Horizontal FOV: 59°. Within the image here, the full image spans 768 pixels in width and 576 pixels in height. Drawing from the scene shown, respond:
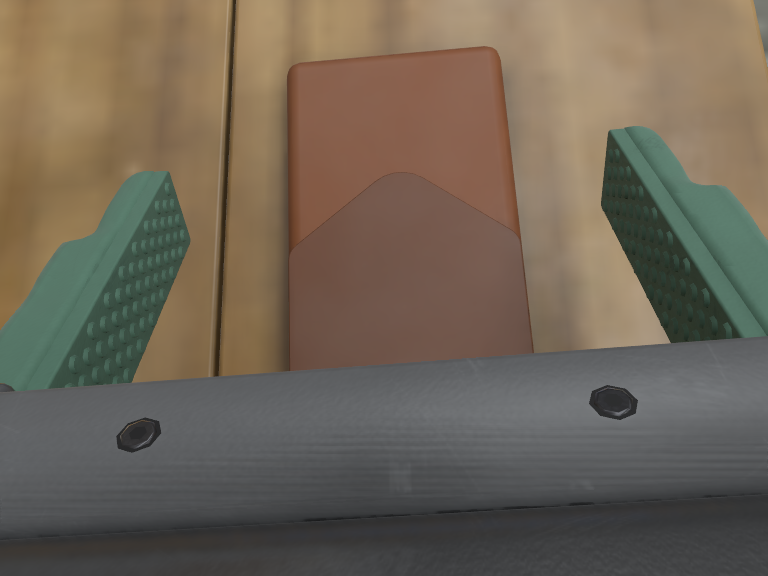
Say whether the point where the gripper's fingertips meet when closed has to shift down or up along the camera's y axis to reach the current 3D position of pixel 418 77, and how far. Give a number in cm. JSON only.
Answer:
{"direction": "up", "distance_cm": 4.3}

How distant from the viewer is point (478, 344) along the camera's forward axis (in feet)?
0.623

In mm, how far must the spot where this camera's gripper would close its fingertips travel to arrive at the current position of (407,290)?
42

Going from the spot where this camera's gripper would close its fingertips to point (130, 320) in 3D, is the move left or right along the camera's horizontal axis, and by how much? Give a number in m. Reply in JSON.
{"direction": "left", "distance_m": 0.050}

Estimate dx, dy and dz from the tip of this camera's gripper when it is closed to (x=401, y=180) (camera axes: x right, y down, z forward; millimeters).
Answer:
(4, -9, 44)

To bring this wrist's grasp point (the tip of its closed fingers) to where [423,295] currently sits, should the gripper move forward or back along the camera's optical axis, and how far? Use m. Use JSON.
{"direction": "forward", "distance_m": 0.033}

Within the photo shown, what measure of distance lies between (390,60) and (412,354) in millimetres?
96

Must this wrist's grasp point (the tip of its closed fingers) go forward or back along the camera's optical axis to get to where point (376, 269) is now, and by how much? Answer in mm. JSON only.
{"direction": "forward", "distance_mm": 36}

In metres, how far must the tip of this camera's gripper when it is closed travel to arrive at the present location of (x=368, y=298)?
0.044

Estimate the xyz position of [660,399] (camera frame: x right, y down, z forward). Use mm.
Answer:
(28, 11, 71)

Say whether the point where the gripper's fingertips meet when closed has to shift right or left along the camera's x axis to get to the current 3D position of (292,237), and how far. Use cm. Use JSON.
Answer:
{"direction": "left", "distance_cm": 2.8}

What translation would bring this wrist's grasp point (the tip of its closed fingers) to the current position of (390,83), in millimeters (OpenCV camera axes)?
(1, -41, 54)

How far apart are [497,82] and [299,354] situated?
0.104 metres

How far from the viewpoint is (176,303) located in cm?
21.4

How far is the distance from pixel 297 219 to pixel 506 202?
0.205ft

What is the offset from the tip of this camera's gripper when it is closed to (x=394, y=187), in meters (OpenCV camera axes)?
(0.002, -0.006, 0.043)

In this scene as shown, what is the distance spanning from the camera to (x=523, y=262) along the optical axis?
0.201m

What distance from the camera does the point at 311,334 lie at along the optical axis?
19.4 centimetres

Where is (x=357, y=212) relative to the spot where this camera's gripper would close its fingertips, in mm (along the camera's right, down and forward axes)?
(-9, 1, 42)

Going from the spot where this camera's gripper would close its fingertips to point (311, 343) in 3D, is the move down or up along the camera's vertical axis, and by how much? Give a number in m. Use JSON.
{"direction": "down", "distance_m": 0.039}
